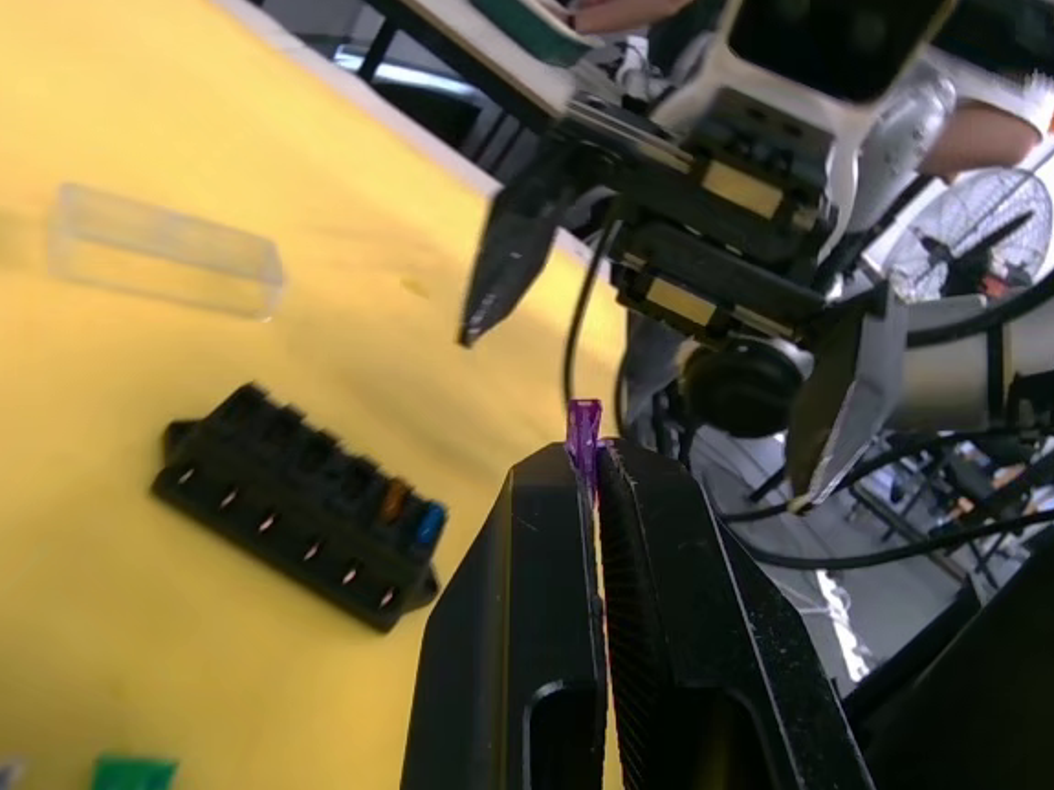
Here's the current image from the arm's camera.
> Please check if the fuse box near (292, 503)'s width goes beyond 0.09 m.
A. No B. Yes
A
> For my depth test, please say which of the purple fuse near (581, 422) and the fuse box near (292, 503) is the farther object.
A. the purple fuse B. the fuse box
B
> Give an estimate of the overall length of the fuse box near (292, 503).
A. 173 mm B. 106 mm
B
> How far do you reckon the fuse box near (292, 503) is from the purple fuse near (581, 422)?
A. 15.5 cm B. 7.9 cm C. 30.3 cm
A
